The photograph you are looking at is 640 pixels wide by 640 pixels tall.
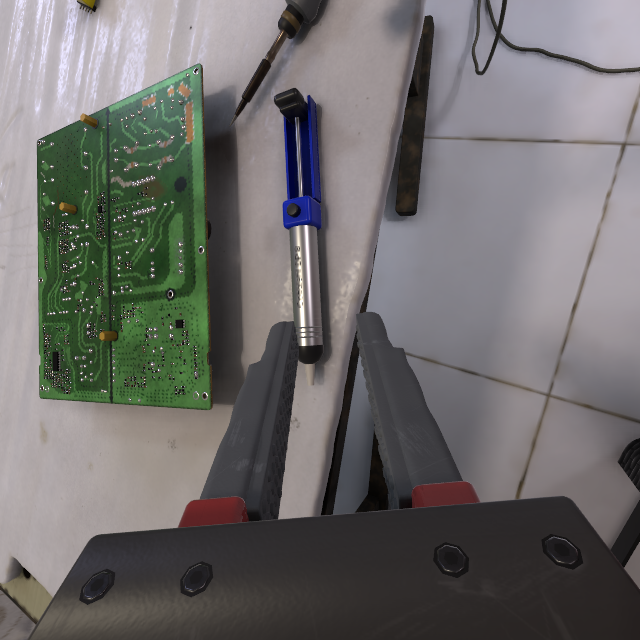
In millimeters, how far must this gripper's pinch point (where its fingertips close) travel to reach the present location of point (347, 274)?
74

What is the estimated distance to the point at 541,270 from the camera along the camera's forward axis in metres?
0.576

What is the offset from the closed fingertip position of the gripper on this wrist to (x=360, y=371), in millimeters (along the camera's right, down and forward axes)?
(78, 97, 535)

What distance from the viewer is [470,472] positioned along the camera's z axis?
61.5 centimetres

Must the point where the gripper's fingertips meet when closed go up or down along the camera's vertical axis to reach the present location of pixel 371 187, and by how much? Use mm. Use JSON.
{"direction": "up", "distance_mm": 91}

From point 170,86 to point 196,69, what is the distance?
2.5 centimetres

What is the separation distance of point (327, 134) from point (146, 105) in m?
0.149

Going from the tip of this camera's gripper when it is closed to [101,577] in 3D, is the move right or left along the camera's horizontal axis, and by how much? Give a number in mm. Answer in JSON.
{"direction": "left", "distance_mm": 36}

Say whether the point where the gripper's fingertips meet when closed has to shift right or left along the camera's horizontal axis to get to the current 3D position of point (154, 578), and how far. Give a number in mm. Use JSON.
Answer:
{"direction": "left", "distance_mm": 28}

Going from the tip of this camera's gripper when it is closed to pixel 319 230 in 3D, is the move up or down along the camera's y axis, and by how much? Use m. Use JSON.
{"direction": "up", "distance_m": 0.067}

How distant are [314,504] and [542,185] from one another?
607mm

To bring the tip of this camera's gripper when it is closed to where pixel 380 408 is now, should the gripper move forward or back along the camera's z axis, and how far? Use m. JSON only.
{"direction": "back", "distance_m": 0.069}

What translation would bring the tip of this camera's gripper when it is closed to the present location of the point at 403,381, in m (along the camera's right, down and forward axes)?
(0.022, 0.013, -0.060)

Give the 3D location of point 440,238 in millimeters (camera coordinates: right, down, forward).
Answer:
(220, -149, 643)

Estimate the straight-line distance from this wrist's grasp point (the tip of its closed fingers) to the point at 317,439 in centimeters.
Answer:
10.3

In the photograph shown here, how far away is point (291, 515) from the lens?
246 millimetres

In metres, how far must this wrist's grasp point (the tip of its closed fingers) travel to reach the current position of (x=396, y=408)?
0.076

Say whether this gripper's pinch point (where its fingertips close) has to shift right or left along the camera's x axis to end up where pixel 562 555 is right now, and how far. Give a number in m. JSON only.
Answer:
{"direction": "right", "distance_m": 0.030}

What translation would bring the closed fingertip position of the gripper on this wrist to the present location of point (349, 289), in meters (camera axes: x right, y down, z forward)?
(0.016, -0.026, 0.063)

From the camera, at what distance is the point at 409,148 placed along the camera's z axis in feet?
2.113
